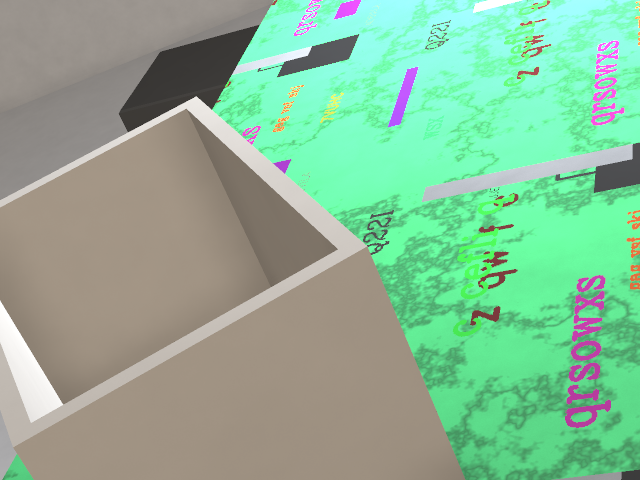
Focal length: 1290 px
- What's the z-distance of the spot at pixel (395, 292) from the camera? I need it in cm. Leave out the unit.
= 93.1
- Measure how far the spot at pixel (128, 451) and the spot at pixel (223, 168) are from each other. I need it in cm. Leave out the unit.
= 28.8
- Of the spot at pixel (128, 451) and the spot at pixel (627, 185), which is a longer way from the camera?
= spot at pixel (627, 185)
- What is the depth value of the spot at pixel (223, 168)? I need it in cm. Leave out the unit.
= 88.7
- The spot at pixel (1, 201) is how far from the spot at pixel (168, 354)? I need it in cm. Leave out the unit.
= 29.5
